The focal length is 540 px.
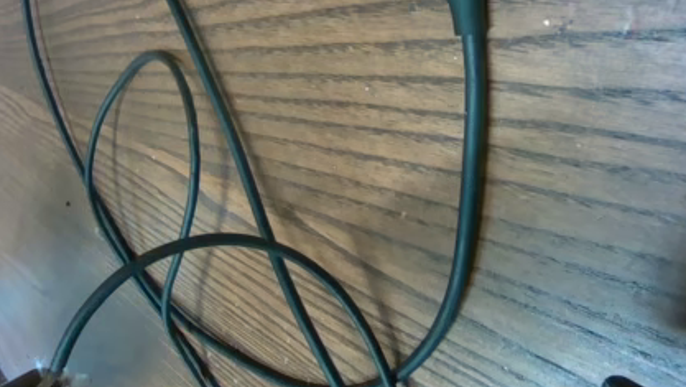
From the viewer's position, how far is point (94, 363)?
38.0cm

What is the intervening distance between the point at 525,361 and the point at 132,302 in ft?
0.773

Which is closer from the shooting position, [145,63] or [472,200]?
[472,200]

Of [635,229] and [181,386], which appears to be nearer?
[635,229]

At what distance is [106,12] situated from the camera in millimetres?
228

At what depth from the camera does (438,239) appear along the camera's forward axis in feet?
0.450

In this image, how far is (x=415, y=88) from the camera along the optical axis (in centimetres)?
13.0

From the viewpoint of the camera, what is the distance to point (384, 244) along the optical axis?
151 millimetres

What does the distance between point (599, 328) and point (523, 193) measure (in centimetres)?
3.3

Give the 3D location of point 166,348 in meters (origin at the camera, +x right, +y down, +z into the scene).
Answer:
(-0.094, 0.082, 0.281)

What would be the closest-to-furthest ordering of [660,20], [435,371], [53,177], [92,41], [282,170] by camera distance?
[660,20]
[435,371]
[282,170]
[92,41]
[53,177]

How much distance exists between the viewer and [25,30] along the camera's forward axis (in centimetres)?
30.0

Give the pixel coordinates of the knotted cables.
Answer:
[472, 142]

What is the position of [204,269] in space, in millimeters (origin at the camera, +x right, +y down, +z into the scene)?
(-59, 32, 227)

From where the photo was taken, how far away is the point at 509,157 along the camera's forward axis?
0.118m

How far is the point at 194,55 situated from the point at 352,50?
0.231 ft

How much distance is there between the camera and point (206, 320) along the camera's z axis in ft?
0.787

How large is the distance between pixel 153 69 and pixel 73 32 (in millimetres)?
75
